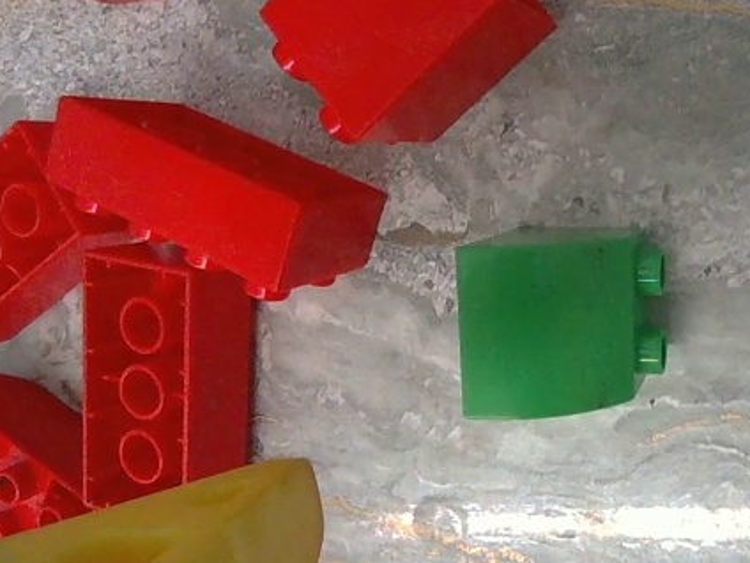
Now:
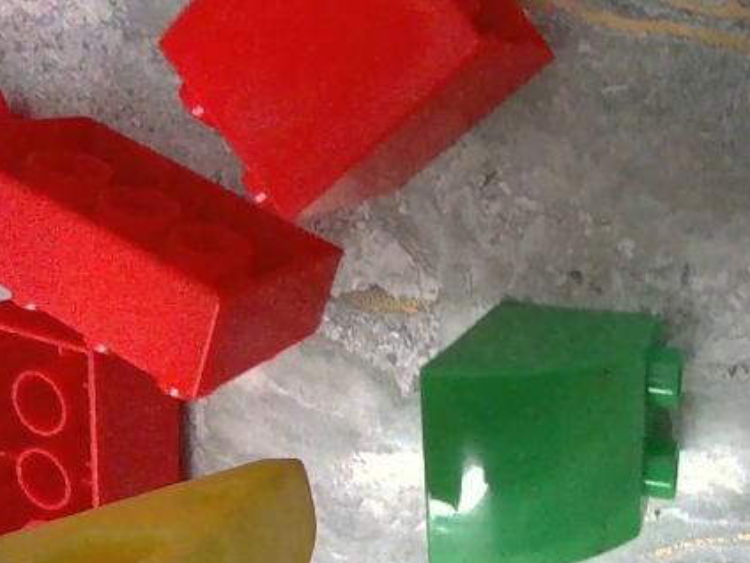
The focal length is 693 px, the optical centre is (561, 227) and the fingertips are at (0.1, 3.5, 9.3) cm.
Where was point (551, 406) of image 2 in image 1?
[558, 279]
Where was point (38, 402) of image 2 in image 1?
[141, 325]
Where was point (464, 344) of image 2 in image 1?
[489, 243]
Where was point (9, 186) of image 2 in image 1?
[128, 131]
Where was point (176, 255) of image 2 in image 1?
[261, 178]
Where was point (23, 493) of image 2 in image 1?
[123, 406]
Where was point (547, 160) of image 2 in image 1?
[553, 108]
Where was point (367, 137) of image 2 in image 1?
[417, 69]
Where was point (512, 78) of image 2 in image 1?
[524, 38]
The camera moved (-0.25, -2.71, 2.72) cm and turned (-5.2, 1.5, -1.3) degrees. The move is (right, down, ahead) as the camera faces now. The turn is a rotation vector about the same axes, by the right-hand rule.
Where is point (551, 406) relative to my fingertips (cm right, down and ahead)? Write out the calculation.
Same point in image 1: (558, 279)
Lens distortion: small
Corrected for the turn = (558, 279) rotated by (5.2, -1.5, 1.3) degrees = (539, 216)
Shift in y = 216 - 406 = -190 px
Pixels from centre = 216 - 227 = -11 px
Depth = (focal length * move down - pixels from centre * move ahead) / shift = (693 * (-2.71) - (-11) * 2.72) / (-190) = (-1878.03 - (-29.92)) / (-190) = -1848.11 / (-190) = 9.7 cm
Right of the camera = (x - centre x) * depth / focal length = (551 - 561) * 9.7 / 693 = -0.1 cm
Down from the camera = (y - centre y) * depth / focal length = (406 - 227) * 9.7 / 693 = 2.5 cm
Offset = (right, down, depth) - fingertips = (-0.1, 2.5, 9.7) - (0.1, 3.5, 9.3) = (-0.2, -1.0, 0.4) cm
Is that point where the fingertips would close? maybe
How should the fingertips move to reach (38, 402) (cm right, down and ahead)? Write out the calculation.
Same point in image 1: (141, 325)
Lens distortion: small
Corrected for the turn = (141, 325) rotated by (5.2, -1.5, 1.3) degrees = (118, 253)
Shift in y = 253 - 402 = -149 px
Pixels from centre = 253 - 227 = 26 px
Depth = (focal length * move down - pixels from centre * move ahead) / shift = (693 * (-2.71) - 26 * 2.72) / (-149) = (-1878.03 - 70.72) / (-149) = -1948.75 / (-149) = 13.1 cm
Right of the camera = (x - centre x) * depth / focal length = (38 - 561) * 13.1 / 693 = -9.9 cm
Down from the camera = (y - centre y) * depth / focal length = (402 - 227) * 13.1 / 693 = 3.3 cm
Offset = (right, down, depth) - fingertips = (-9.9, 3.3, 13.1) - (0.1, 3.5, 9.3) = (-10.0, -0.2, 3.8) cm
Is that point where the fingertips would close? no
